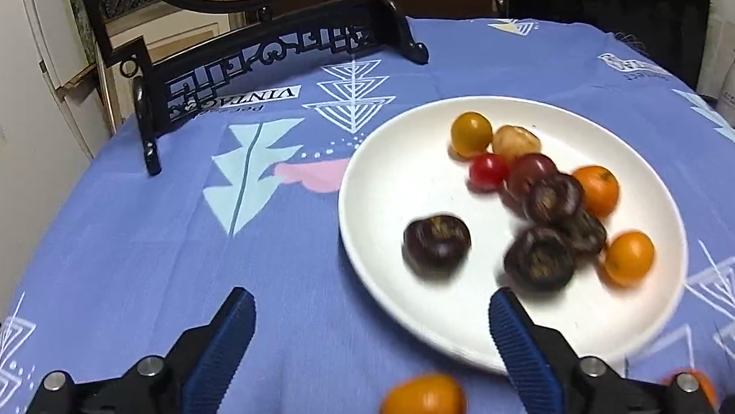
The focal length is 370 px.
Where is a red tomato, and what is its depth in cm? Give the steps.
Location: (488, 169)
Endpoints: (488, 153), (488, 193)
Size in the image = 193 - 153 = 40 px
Physical size ≈ 3.0 cm
Depth = focal length * physical size / size in the image = 370 * 3.0 / 40 = 27.8 cm
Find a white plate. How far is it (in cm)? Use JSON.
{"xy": [394, 165], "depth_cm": 28.2}
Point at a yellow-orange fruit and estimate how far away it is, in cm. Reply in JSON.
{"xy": [423, 407], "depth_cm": 14.1}
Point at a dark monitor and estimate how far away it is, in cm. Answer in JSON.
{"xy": [607, 16], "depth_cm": 95.0}
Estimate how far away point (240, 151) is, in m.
0.350
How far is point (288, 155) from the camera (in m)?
0.336
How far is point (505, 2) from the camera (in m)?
1.019
